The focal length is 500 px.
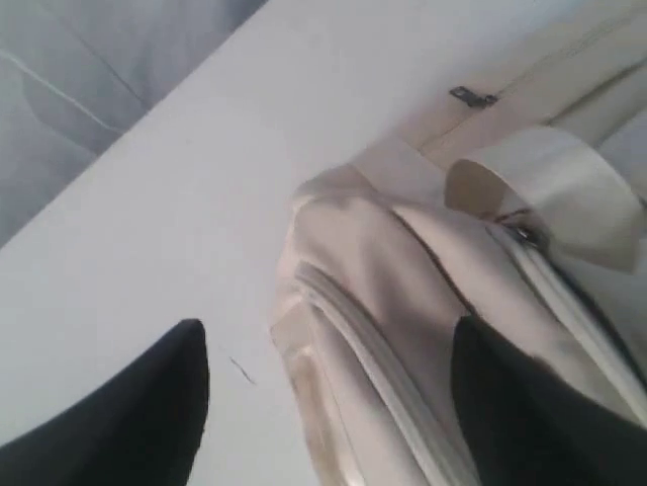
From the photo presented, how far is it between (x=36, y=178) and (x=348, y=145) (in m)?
0.343

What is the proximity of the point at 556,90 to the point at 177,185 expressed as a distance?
325 mm

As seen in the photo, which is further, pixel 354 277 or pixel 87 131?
pixel 87 131

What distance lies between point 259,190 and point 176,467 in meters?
0.356

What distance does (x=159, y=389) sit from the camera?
86 mm

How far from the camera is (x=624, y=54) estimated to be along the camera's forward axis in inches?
13.64

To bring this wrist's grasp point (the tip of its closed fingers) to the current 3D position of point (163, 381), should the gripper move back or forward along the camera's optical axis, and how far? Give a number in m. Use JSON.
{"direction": "back", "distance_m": 0.031}

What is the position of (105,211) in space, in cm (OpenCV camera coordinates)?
(-20.4, -0.9, 47.1)

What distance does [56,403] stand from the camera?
41.2 centimetres

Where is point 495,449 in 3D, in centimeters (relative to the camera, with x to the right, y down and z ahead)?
(3.2, 4.2, 9.2)

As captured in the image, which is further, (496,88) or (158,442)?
(496,88)

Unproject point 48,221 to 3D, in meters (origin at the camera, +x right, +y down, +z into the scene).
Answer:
(-0.262, 0.001, 0.480)

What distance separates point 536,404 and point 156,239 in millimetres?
413

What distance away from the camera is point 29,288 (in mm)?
458

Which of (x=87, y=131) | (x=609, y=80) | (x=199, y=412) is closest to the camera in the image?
(x=199, y=412)

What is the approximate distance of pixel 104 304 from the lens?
1.433ft

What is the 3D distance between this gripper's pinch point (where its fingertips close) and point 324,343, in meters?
0.085

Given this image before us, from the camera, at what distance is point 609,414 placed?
3.04 inches

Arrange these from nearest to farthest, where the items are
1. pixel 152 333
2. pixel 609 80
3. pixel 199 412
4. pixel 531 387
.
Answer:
pixel 531 387 < pixel 199 412 < pixel 609 80 < pixel 152 333

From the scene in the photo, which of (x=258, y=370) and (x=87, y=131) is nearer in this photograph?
(x=258, y=370)

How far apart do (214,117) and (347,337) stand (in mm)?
343

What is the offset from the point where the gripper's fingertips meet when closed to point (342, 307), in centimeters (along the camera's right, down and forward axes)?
(0.6, 0.3, 8.2)

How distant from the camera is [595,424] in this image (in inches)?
2.90

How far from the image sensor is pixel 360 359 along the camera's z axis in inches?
7.53

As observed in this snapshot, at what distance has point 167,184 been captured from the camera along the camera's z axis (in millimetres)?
468

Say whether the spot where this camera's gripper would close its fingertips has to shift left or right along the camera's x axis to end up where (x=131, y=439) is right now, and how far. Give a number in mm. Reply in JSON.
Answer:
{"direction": "left", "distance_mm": 30}

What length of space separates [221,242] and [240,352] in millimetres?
96
